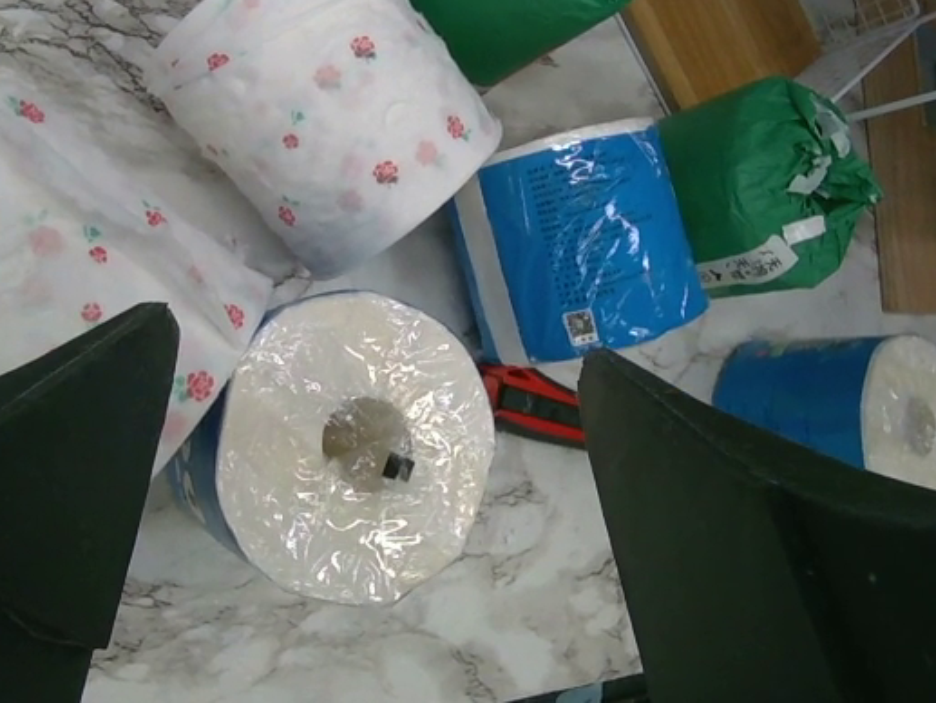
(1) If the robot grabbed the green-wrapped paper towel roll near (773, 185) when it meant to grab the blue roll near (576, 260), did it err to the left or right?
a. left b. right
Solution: b. right
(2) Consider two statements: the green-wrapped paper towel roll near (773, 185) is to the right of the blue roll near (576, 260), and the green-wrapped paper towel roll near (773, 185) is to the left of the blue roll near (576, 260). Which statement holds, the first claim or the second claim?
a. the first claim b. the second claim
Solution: a. the first claim
